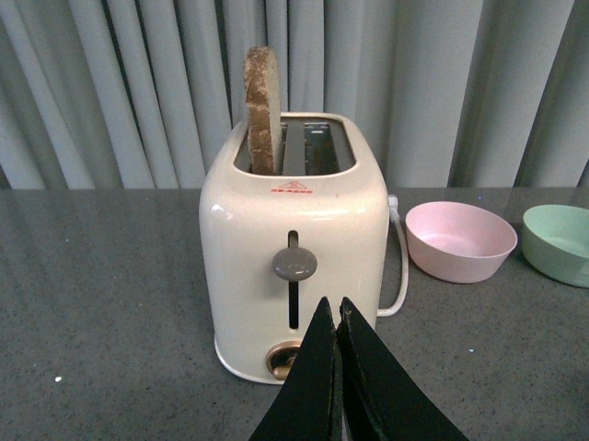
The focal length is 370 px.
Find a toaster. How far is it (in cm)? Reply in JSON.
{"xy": [293, 238], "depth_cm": 20.8}
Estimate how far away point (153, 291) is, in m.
0.382
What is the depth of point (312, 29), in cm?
46.2
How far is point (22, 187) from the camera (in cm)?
59.4
